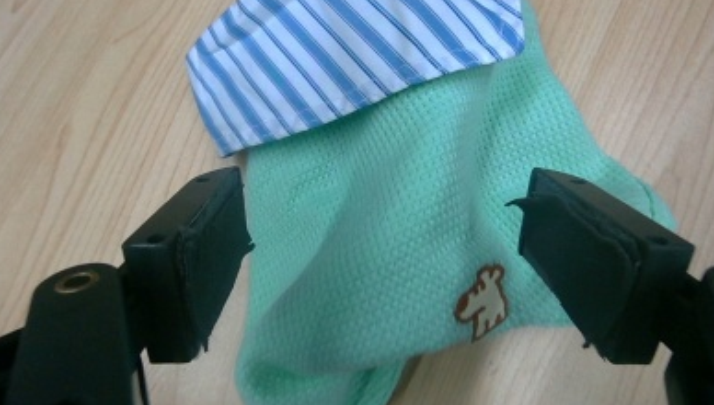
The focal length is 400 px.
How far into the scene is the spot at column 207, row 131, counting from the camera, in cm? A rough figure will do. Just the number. 17
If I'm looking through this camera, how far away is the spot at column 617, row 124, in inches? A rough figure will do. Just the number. 6
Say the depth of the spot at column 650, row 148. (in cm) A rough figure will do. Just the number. 14
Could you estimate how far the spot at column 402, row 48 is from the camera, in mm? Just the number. 125
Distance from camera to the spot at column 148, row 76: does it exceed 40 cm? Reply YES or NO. NO
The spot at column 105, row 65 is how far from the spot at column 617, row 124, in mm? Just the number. 216
